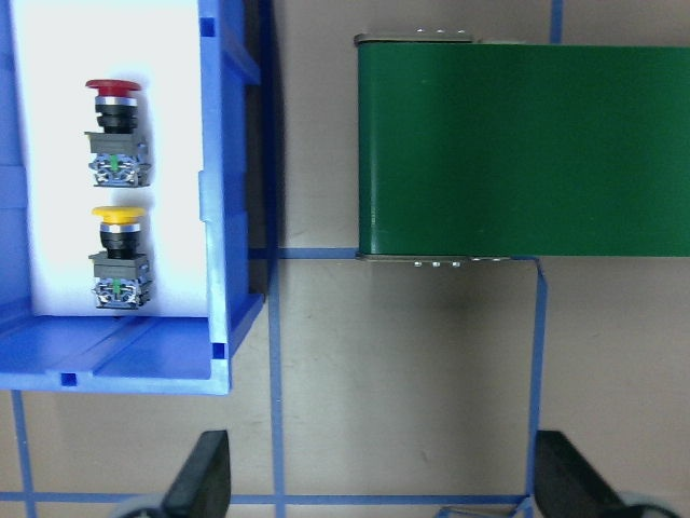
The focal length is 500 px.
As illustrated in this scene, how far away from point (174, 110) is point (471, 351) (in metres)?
0.326

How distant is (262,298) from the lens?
1.443ft

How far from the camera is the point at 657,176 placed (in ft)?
1.197

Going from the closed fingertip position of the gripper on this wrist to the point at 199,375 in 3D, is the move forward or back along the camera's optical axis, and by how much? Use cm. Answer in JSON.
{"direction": "forward", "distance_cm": 15.4}

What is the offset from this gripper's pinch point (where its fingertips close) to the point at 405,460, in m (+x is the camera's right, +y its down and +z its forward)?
(0.043, 0.131, 0.314)

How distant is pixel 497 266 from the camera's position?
1.458 feet

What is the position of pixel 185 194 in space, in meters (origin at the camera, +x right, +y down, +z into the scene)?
(-0.130, -0.053, 0.400)

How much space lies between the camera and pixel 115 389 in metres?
0.312

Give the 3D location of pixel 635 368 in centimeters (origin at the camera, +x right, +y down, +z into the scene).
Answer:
(26.6, 9.9, 46.1)

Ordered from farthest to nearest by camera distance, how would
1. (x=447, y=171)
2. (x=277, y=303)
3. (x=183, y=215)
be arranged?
1. (x=277, y=303)
2. (x=183, y=215)
3. (x=447, y=171)

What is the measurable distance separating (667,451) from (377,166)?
0.394 meters

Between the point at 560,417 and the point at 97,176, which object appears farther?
the point at 560,417

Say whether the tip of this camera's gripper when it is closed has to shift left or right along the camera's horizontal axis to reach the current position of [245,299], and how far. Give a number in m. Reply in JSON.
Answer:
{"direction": "left", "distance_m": 0.098}

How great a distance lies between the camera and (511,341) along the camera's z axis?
0.456 metres

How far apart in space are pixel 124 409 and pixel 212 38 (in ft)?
1.140

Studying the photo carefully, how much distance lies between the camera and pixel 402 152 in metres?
0.361

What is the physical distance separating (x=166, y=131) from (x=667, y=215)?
386 millimetres

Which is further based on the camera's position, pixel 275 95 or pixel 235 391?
pixel 235 391

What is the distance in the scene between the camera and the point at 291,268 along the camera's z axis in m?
0.443

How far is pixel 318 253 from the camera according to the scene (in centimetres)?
44.1

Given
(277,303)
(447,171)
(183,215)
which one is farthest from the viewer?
(277,303)

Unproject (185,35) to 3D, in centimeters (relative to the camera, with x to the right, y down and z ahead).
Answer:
(-12.3, -17.2, 38.1)

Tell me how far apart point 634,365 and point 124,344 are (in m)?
0.438

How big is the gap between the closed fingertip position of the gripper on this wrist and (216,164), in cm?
19.2

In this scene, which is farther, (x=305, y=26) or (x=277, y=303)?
(x=277, y=303)

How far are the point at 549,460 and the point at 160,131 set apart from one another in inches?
14.29

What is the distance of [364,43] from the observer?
0.347 m
